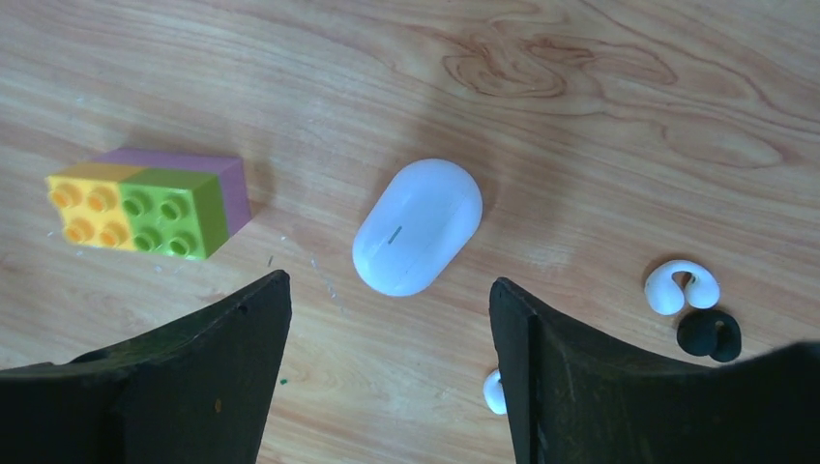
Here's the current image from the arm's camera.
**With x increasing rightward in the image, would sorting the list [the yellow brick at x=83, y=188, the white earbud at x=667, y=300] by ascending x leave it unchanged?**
yes

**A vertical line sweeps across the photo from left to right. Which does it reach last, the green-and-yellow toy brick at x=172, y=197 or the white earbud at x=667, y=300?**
the white earbud

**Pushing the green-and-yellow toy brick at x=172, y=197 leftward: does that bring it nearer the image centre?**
no

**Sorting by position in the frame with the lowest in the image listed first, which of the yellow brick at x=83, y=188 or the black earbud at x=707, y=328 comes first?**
the black earbud

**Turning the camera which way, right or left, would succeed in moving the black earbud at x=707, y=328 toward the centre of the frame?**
right

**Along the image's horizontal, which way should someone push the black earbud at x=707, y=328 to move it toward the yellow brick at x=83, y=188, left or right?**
left

